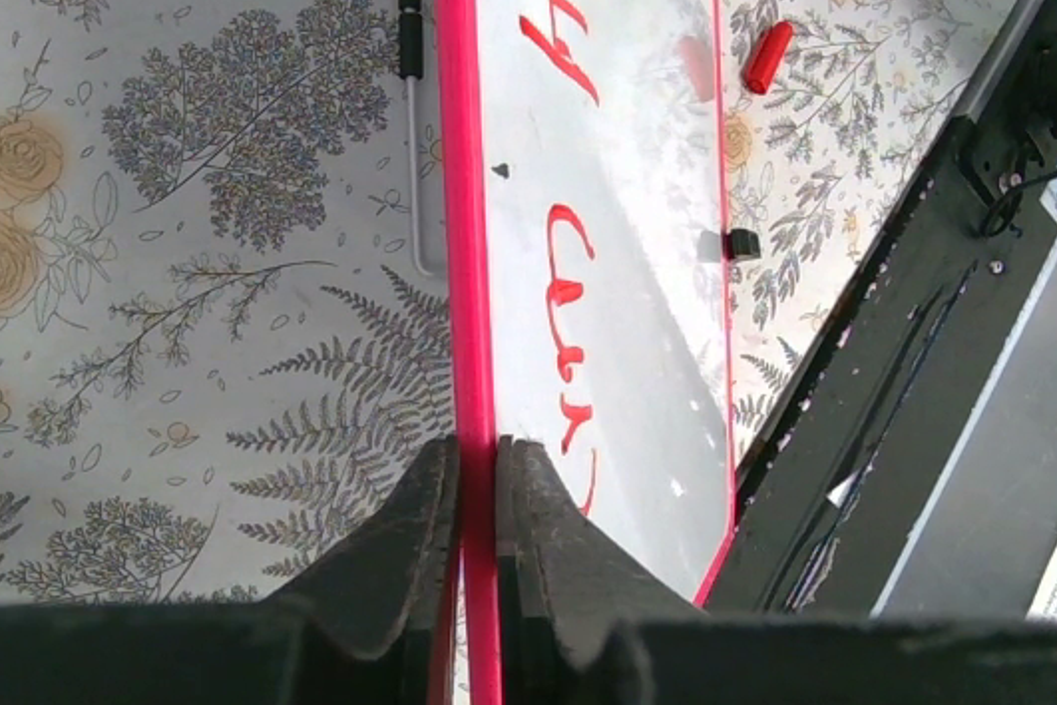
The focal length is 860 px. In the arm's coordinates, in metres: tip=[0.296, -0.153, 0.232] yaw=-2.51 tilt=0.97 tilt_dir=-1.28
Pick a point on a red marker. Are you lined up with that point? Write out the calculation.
Red marker: pixel (769, 50)
Spot straight below the gripper: (259, 409)
Offset right in the image ~ 0.261 m
Offset up in the image ~ 0.188 m
Image right, in the arm's axes = (cos(yaw), sin(yaw)) = (cos(-2.51), sin(-2.51)) = (-0.807, -0.590)
Image up, in the arm's axes = (-sin(yaw), cos(yaw)) = (0.590, -0.807)
Move = offset right * image right + offset up * image up = 0.261 * (-0.807, -0.590) + 0.188 * (0.590, -0.807) = (-0.100, -0.306) m
New position = tip + move = (0.296, -0.153) + (-0.100, -0.306) = (0.196, -0.459) m
Distance to move = sqrt((-0.100)**2 + (-0.306)**2) = 0.322 m
Lined up (within 0.02 m)? 0.322 >= 0.02, so no
